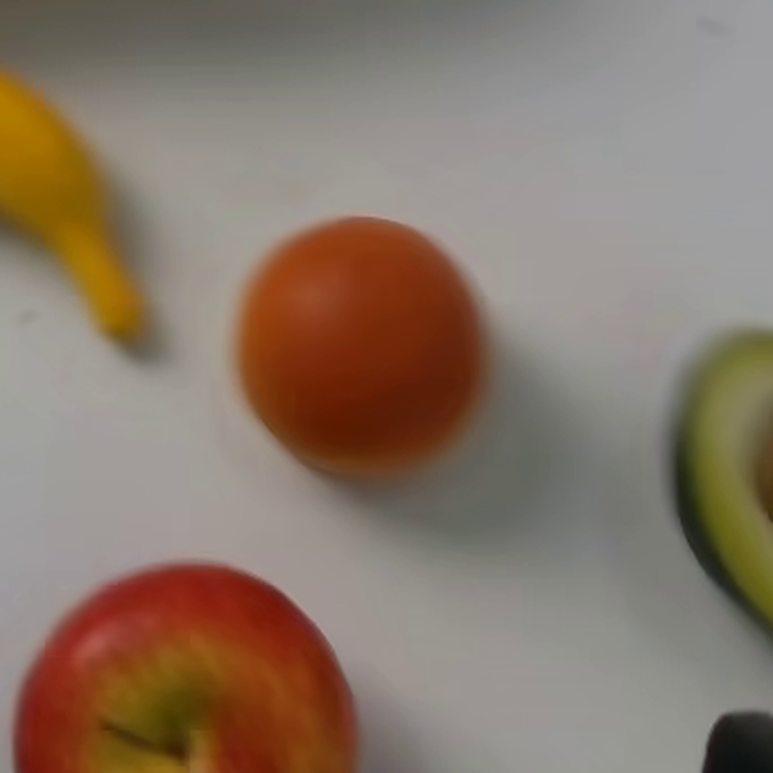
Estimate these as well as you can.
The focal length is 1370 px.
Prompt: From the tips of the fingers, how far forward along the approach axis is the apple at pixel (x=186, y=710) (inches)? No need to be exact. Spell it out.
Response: Six inches

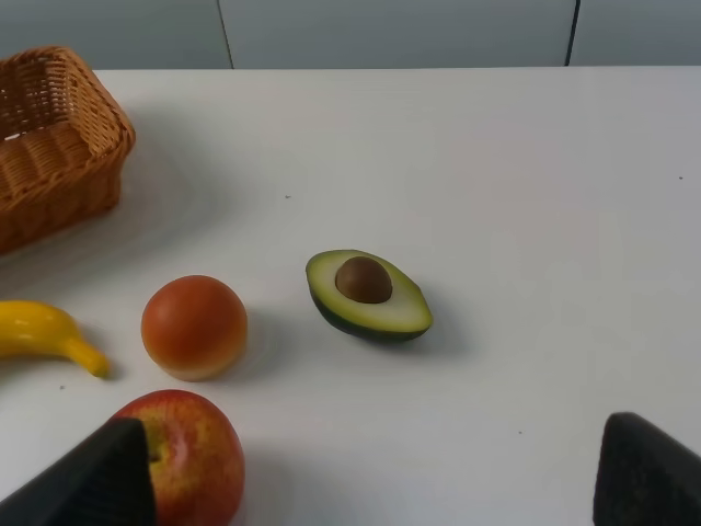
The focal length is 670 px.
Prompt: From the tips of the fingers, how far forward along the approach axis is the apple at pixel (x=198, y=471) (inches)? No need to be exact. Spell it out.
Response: Six inches

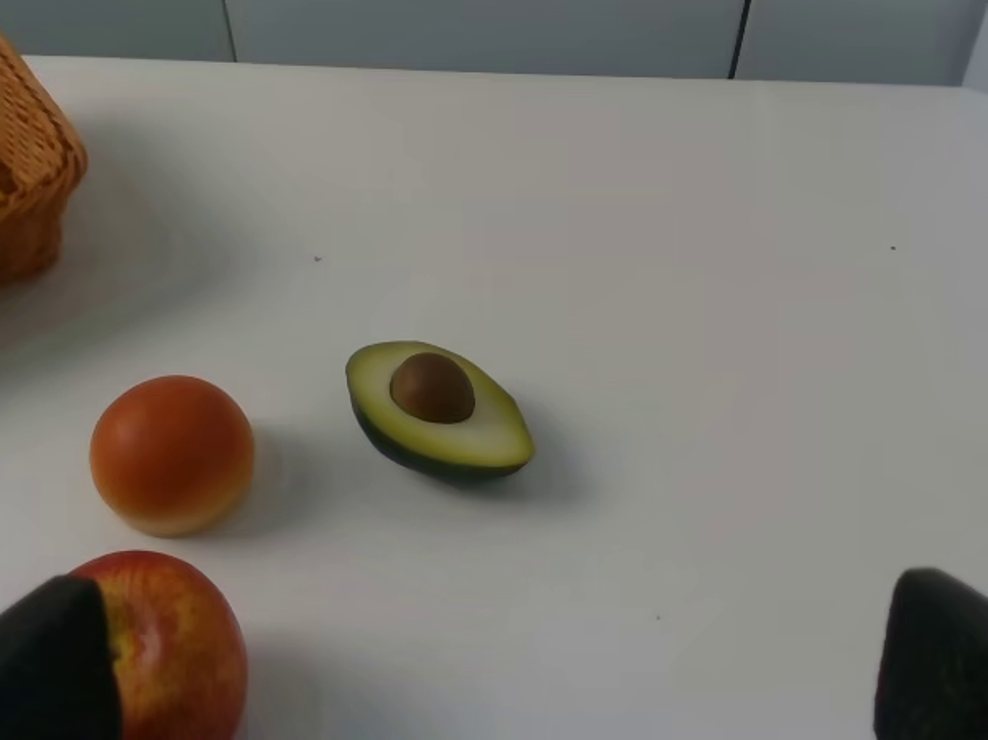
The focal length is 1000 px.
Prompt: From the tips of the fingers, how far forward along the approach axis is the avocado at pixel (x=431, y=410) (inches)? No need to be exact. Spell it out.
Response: Eleven inches

